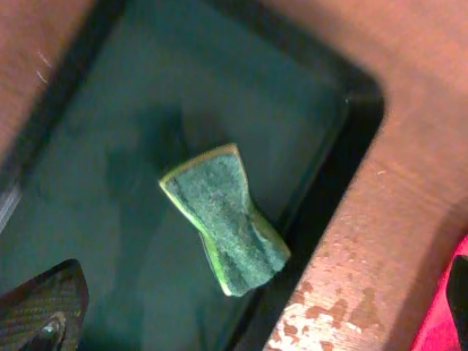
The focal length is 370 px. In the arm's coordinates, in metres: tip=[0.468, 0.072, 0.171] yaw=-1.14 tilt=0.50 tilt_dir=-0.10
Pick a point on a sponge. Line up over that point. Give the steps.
Sponge: pixel (204, 186)
Going straight down, the gripper lands at: (207, 195)
Gap right in the image ≈ -0.002 m
Gap up in the image ≈ 0.005 m
Image right, in the arm's axes = (cos(yaw), sin(yaw)) = (cos(-1.14), sin(-1.14)) = (0.418, -0.909)
Image up, in the arm's axes = (-sin(yaw), cos(yaw)) = (0.909, 0.418)
Move = gap right × image right + gap up × image up = -0.002 × (0.418, -0.909) + 0.005 × (0.909, 0.418) = (0.004, 0.004) m
New position = tip + move = (0.468, 0.072) + (0.004, 0.004) = (0.472, 0.076) m
Length of the move = √(0.004² + 0.004²) = 0.006 m
Lined up before moving (within 0.02 m)? 0.006 < 0.02, so yes
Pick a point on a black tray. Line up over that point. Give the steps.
Black tray: pixel (192, 73)
Going straight down, the gripper lands at: (207, 195)
Gap right in the image ≈ -0.008 m
Gap up in the image ≈ 0.080 m
Image right, in the arm's axes = (cos(yaw), sin(yaw)) = (cos(-1.14), sin(-1.14)) = (0.418, -0.909)
Image up, in the arm's axes = (-sin(yaw), cos(yaw)) = (0.909, 0.418)
Move = gap right × image right + gap up × image up = -0.008 × (0.418, -0.909) + 0.080 × (0.909, 0.418) = (0.069, 0.041) m
New position = tip + move = (0.468, 0.072) + (0.069, 0.041) = (0.537, 0.113) m
Length of the move = √(0.069² + 0.041²) = 0.080 m
Lined up before moving (within 0.02 m)? 0.080 ≥ 0.02, so no
